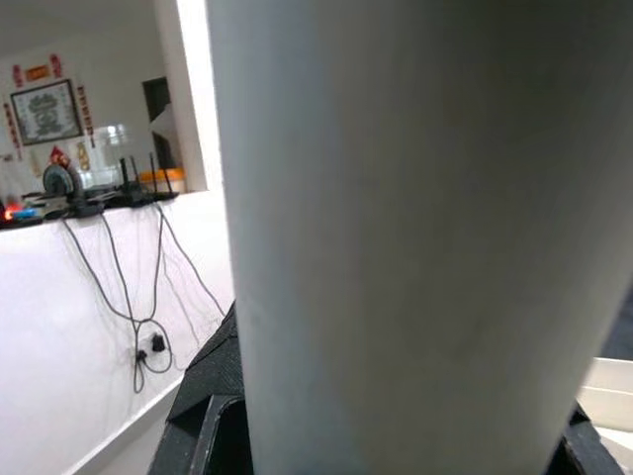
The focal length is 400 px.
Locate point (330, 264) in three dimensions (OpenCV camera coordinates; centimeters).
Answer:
(0.2, 0.4, 5.2)

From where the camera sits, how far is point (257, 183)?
0.05 metres

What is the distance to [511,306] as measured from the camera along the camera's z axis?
5.1 centimetres

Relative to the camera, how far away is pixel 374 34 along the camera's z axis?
0.04 meters

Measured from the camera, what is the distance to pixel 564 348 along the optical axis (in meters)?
0.06

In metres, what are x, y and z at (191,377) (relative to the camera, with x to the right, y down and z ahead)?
(-0.023, 0.026, 0.071)

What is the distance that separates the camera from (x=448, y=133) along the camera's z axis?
4.6cm

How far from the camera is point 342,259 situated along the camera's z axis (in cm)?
5.1

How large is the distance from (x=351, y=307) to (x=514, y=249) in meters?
0.02

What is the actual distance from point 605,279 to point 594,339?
1.1 centimetres

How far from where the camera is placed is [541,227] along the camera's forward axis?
0.05 meters

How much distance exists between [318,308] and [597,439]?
0.05m

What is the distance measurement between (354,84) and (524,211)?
0.03 metres

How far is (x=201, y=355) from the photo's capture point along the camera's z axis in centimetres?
7.6

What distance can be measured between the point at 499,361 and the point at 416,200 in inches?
0.99

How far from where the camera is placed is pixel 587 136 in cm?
4.6

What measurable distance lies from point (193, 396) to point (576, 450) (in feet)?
0.20

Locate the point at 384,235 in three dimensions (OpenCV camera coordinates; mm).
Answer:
(8, 0, 49)
